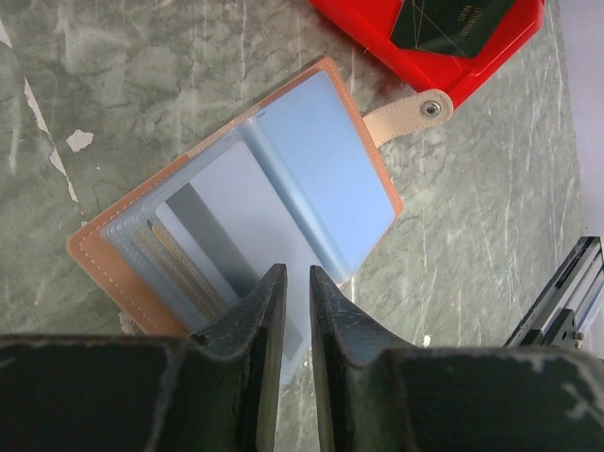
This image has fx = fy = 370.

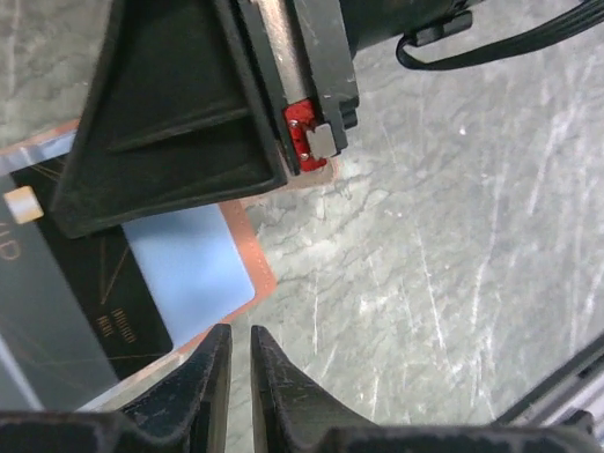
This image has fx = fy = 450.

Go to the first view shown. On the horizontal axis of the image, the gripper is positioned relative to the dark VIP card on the left.
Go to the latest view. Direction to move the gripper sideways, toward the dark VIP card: left.
